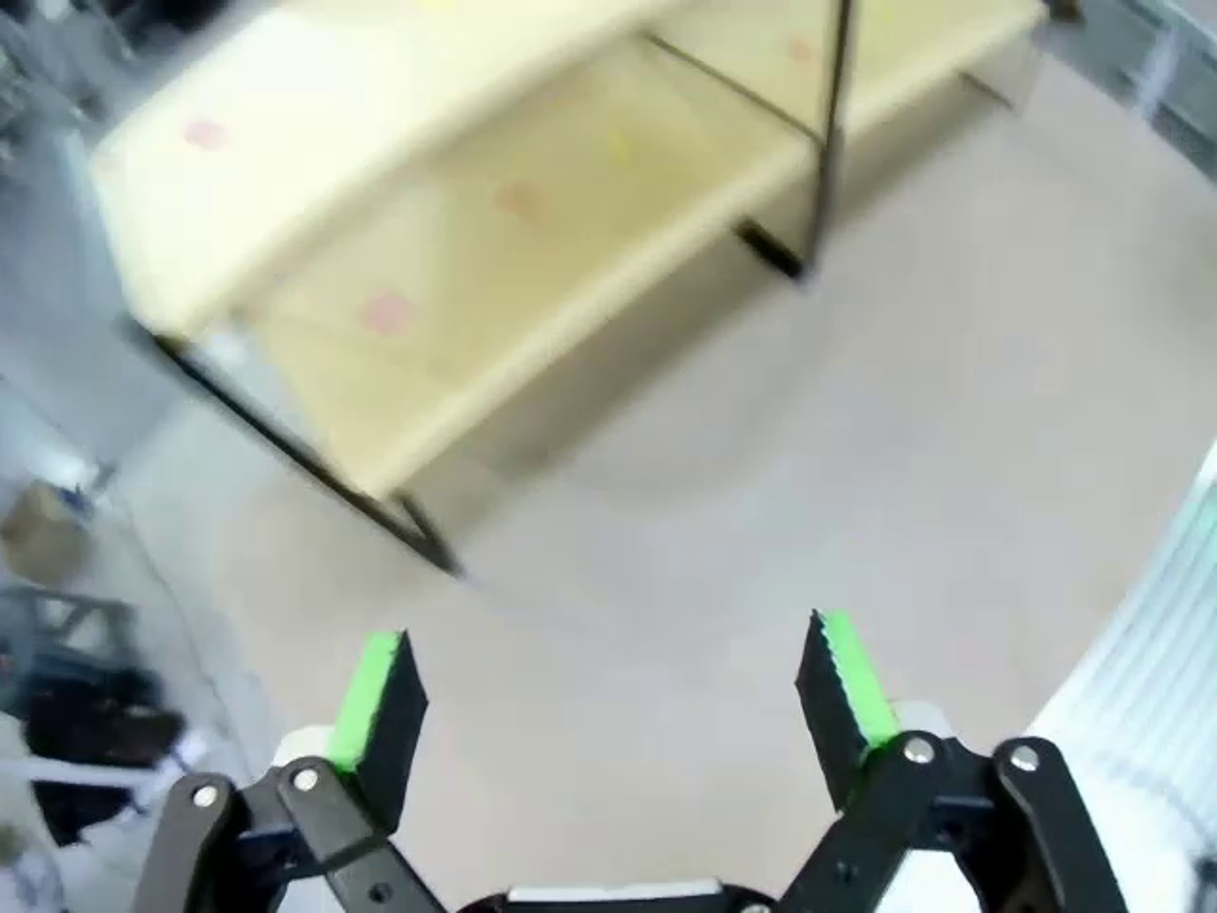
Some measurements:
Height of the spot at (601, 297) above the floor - 6.4 in
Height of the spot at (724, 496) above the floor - 0.0 in
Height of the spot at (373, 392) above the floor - 6.4 in
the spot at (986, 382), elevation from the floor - 0.0 in
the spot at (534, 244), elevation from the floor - 6.5 in
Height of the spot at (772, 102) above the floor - 6.5 in
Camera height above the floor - 20.3 in
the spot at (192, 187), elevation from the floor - 13.7 in
